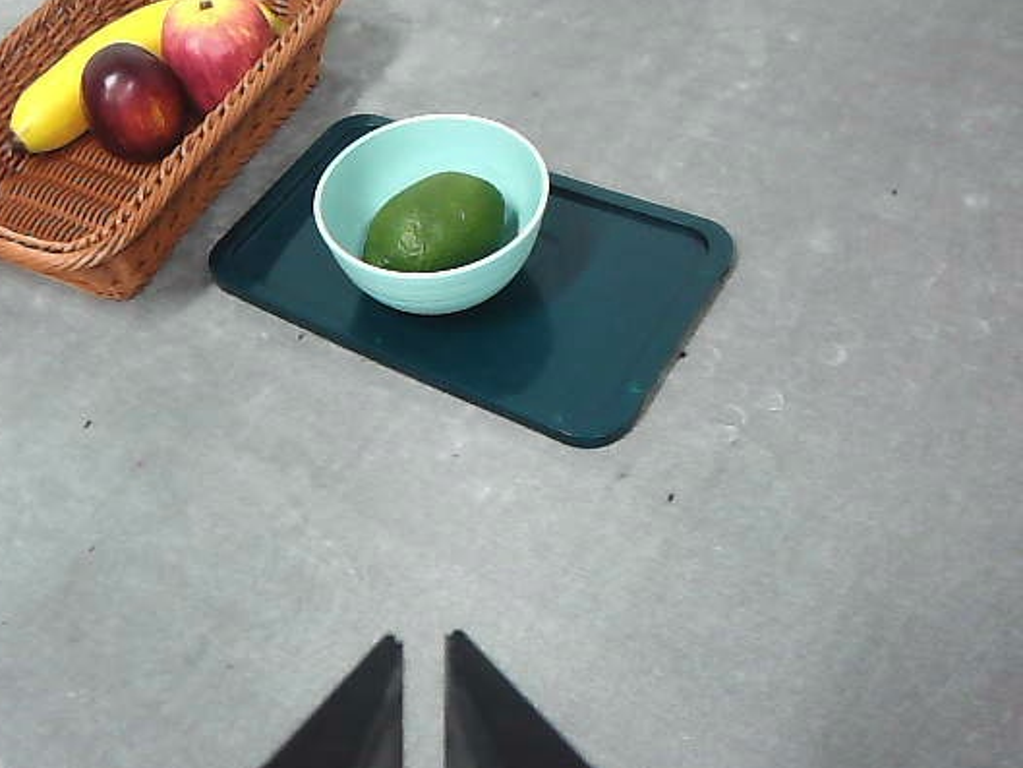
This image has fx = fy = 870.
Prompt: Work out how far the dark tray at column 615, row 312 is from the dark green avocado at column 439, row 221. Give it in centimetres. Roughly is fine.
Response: 10

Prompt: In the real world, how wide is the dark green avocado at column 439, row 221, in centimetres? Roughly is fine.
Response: 7

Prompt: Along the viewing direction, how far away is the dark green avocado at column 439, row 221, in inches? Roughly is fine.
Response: 17

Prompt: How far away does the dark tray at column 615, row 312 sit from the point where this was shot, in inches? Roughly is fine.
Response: 18

